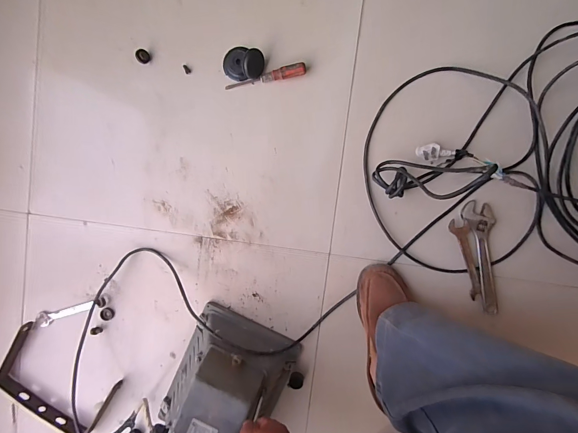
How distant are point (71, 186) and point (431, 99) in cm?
67.8

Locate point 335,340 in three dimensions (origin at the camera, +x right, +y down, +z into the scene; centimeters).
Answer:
(8.8, 23.7, 60.4)

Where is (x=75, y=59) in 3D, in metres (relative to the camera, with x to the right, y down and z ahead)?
(-0.384, -0.283, 0.571)

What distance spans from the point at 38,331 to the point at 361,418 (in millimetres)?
666

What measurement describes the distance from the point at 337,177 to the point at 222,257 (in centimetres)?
26.2

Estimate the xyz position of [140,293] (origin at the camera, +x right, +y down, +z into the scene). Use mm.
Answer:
(-291, 152, 623)

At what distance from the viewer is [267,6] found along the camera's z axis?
0.553 metres

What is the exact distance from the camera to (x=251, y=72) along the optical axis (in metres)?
0.543

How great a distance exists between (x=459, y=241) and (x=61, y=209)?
0.736 m

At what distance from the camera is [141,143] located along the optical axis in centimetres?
59.0

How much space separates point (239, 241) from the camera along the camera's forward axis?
0.595 metres

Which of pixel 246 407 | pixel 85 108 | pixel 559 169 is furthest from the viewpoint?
pixel 85 108

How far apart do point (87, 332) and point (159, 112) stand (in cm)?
44.5

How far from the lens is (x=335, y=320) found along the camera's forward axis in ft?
1.960

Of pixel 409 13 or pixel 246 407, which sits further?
pixel 409 13

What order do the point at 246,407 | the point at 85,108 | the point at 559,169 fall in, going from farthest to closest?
the point at 85,108 → the point at 559,169 → the point at 246,407

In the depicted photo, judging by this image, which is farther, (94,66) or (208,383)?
(94,66)

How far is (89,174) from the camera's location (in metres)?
0.602

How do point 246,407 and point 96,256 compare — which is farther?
point 96,256

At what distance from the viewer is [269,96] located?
0.561 m

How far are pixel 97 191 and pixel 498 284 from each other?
74.9 centimetres

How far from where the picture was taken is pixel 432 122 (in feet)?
1.816

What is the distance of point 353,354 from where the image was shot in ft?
1.998
